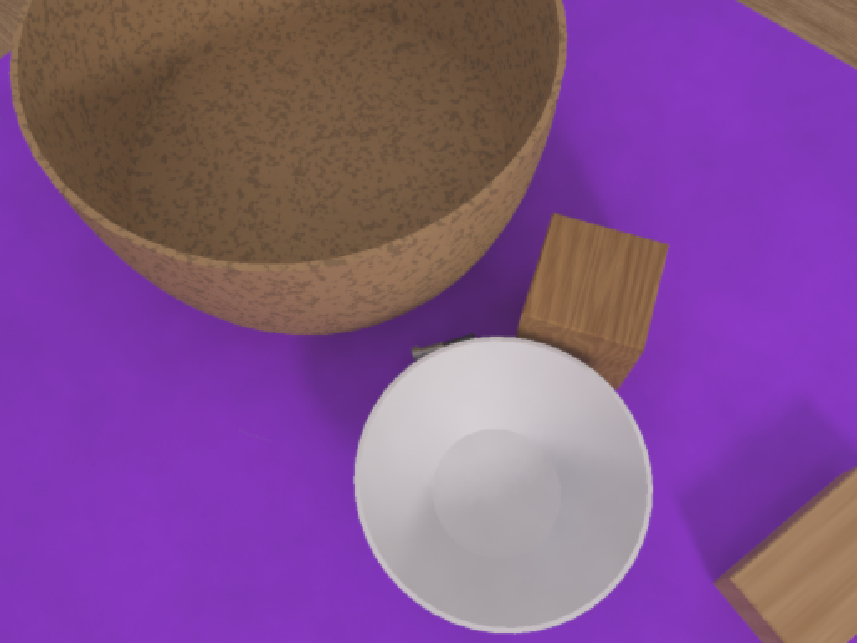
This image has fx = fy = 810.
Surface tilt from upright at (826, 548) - 90 deg
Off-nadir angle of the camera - 24 deg
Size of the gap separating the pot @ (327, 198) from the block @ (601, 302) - 1.4 cm
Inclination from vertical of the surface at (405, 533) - 42 deg
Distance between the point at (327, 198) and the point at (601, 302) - 14.7 cm
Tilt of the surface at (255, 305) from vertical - 4 deg
